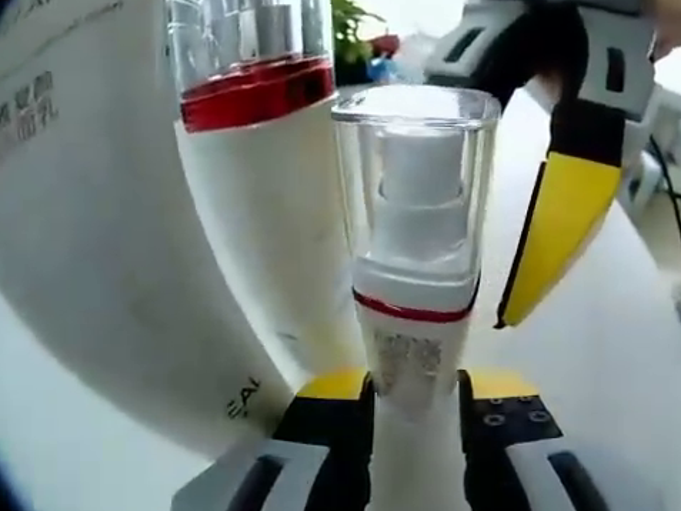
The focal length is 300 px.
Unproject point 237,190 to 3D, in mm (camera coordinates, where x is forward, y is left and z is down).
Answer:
(70, 26, -15)

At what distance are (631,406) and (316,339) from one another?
0.157m

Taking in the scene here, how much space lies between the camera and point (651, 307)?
0.382 ft

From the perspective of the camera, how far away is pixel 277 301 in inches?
3.67

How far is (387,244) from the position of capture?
6.0cm

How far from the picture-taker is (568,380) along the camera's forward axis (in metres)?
0.108

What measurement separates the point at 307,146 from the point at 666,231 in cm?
220.9

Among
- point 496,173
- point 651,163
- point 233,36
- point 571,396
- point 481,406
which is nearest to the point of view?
point 233,36

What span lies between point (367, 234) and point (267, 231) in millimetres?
30

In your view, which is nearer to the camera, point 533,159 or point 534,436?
point 534,436

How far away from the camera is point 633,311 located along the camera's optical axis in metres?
0.121

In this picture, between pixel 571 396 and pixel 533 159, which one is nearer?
pixel 571 396

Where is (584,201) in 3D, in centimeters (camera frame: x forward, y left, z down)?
(5.5, -5.8, -1.3)

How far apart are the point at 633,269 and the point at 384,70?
0.859 m

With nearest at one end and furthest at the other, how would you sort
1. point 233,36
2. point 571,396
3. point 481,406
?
point 233,36 < point 481,406 < point 571,396

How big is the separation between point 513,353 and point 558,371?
2.7 cm

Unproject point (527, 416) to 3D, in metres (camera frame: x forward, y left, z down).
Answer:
(0.065, -0.050, 0.047)

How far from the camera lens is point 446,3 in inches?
54.05

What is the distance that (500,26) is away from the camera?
0.081 metres

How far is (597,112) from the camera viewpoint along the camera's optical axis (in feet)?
0.175

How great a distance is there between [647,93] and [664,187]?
2768mm

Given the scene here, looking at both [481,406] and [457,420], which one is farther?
[457,420]

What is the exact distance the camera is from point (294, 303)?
0.095 metres
